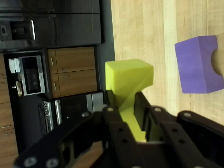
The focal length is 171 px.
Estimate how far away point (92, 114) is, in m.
0.12
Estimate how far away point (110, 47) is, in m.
2.46
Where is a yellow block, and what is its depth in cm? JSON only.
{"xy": [128, 76], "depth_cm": 15.2}
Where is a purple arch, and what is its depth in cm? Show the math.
Pixel: (196, 67)
Opposite edges: (194, 37), (204, 93)
Apparent size = sqrt((204 - 194)**2 + (93 - 37)**2) = 57 px
True size ~ 7.6 cm
Distance = focal length * true size / apparent size = 171 * 7.6 / 57 = 22.8 cm
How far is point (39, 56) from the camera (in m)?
2.50
